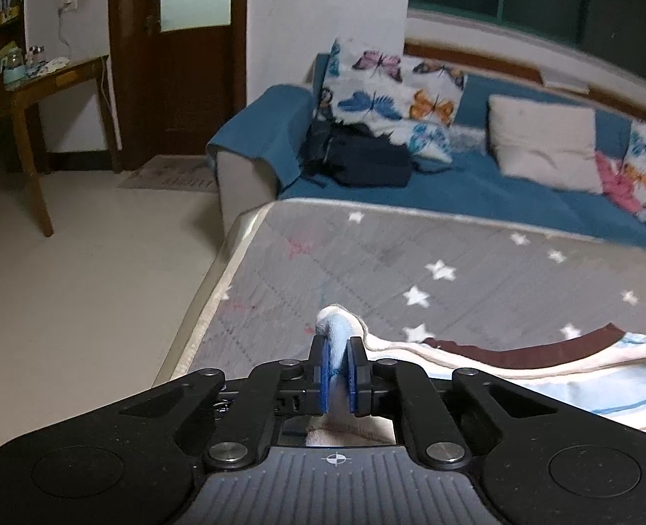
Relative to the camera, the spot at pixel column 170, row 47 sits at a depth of 1.83 m.
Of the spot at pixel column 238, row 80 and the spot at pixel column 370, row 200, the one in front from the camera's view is the spot at pixel column 370, row 200.
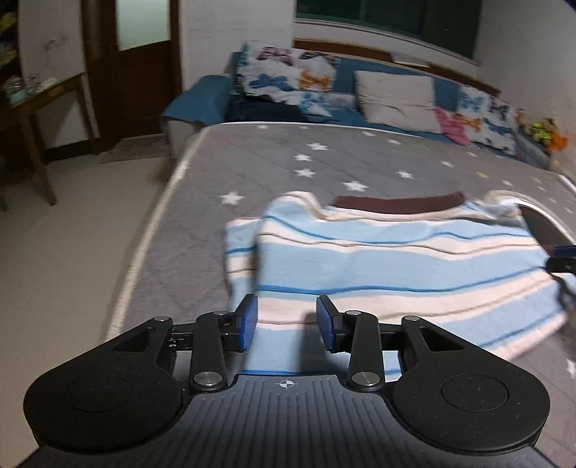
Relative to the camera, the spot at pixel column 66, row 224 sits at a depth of 1.24 m.
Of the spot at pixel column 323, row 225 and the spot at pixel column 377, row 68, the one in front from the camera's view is the spot at pixel column 323, row 225.
